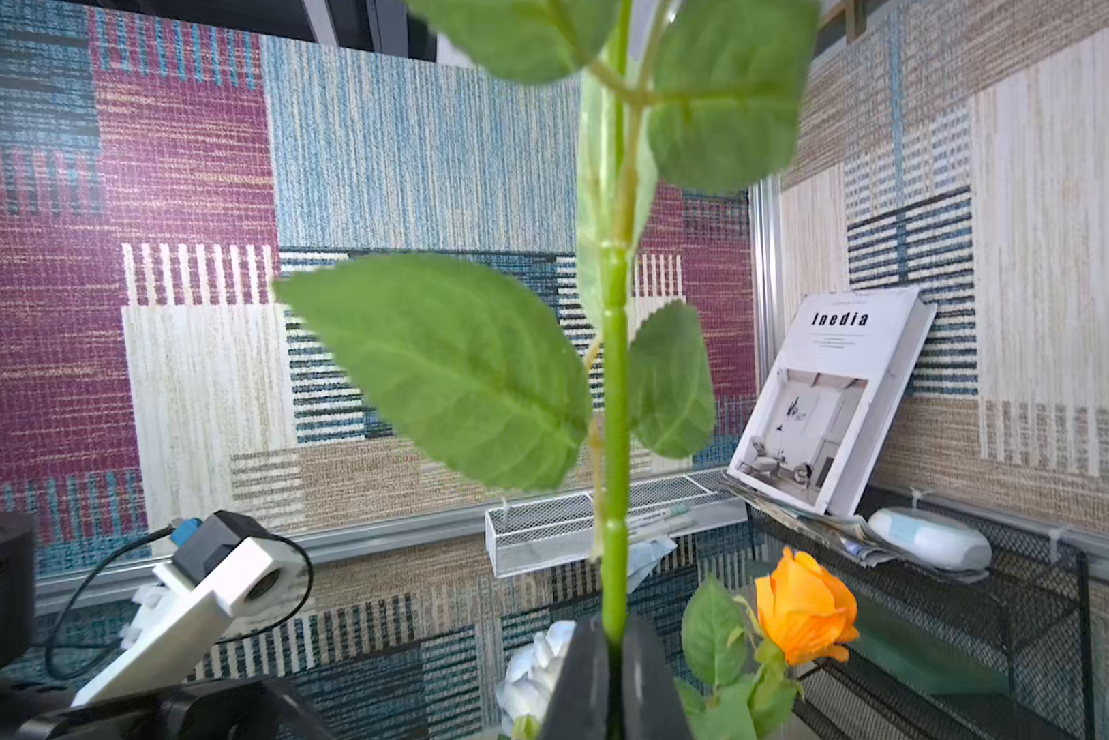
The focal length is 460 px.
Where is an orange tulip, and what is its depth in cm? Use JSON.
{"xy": [805, 599], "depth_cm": 28.7}
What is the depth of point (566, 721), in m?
0.067
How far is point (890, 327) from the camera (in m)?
0.529
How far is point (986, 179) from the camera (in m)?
0.478
